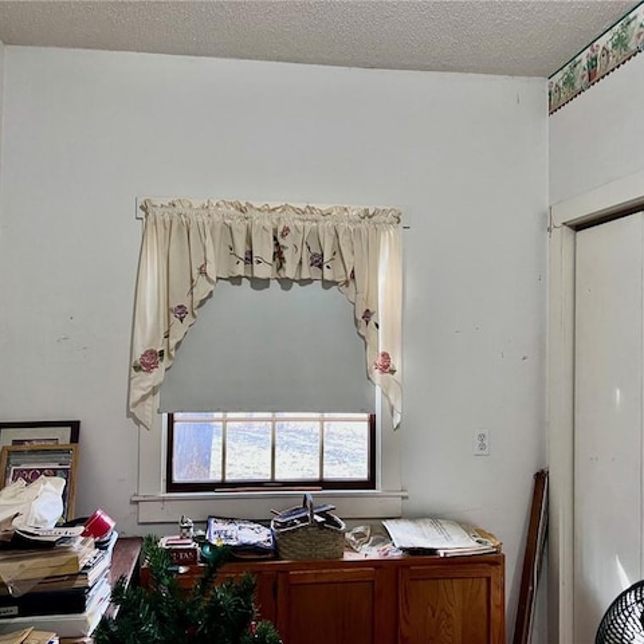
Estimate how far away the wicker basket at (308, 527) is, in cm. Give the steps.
Opposite edges: (271, 527), (345, 527)
Real size ≈ 25.3 cm
Size in pixels = 345 - 271 = 74 px
Focal length ≈ 560 px
Distance from the camera = focal length * real size / size in pixels = 560 * 25.3 / 74 = 191.5 cm
